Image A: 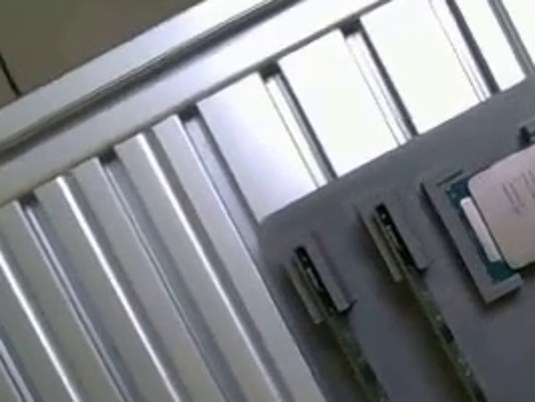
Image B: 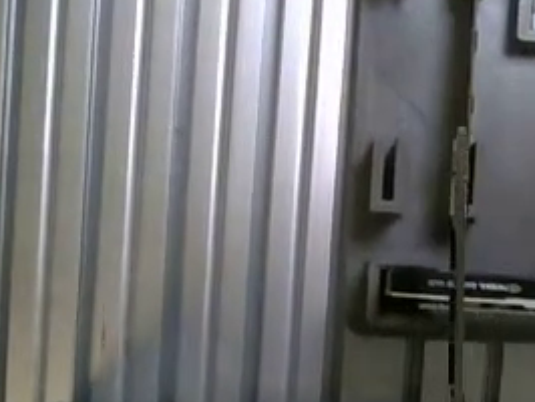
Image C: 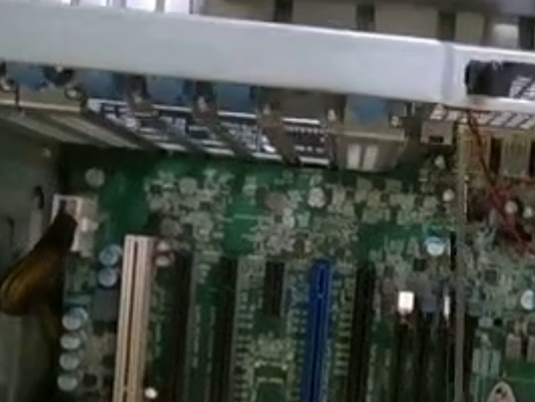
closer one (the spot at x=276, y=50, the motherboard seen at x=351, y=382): the spot at x=276, y=50
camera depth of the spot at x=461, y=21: 0.386 metres
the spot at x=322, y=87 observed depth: 0.217 metres
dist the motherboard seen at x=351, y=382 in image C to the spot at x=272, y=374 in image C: 0.037 metres
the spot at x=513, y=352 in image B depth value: 0.374 metres
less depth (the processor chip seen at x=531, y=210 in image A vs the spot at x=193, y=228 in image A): the processor chip seen at x=531, y=210 in image A
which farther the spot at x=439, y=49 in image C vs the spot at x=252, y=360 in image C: the spot at x=252, y=360 in image C
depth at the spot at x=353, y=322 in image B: 0.381 metres
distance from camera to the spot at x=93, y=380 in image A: 0.358 metres
